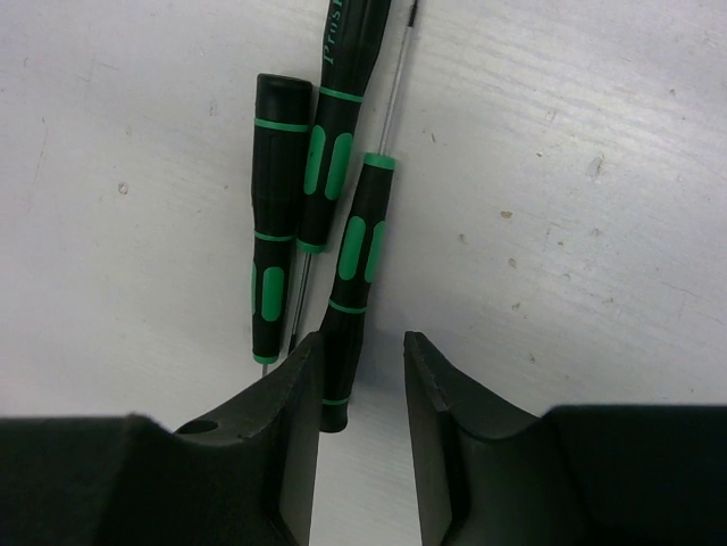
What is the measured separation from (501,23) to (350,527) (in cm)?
19.5

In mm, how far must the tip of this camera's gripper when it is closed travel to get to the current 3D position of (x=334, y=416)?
30

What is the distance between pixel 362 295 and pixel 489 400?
6.5 centimetres

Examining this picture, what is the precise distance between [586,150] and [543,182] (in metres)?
0.01

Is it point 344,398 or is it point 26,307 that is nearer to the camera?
point 344,398

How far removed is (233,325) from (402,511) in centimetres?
10.2

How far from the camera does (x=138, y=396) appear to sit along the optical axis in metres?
0.19

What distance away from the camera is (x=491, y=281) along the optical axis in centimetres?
14.7

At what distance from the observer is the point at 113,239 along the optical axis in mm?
166

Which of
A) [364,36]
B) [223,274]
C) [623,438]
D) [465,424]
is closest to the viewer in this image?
[623,438]

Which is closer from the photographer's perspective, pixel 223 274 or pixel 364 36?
pixel 364 36

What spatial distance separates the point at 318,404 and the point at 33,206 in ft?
0.43

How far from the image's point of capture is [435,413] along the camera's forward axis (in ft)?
0.28

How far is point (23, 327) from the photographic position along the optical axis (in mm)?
186

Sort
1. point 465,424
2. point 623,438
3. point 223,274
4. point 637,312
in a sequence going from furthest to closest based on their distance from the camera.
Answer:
point 223,274
point 637,312
point 465,424
point 623,438

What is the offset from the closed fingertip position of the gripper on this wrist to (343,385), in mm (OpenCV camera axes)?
(-7, 14, 6)

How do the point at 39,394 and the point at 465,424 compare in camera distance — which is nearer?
the point at 465,424

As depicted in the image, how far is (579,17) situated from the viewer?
0.394ft

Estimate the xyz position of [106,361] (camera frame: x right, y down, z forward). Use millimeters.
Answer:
(-109, 35, 184)

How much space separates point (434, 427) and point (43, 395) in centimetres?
19.1

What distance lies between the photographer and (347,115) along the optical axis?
12.9 centimetres

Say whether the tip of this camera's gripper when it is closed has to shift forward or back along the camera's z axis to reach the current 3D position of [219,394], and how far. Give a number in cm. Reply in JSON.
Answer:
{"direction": "forward", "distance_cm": 3.1}

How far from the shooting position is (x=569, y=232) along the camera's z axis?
13.8cm

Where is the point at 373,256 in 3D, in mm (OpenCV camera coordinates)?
(1, -6, 142)

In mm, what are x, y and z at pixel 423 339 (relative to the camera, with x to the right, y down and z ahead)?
(17, 20, 138)

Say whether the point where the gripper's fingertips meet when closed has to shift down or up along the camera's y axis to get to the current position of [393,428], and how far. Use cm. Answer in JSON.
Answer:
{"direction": "down", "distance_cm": 3.5}

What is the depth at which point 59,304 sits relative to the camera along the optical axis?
179 millimetres
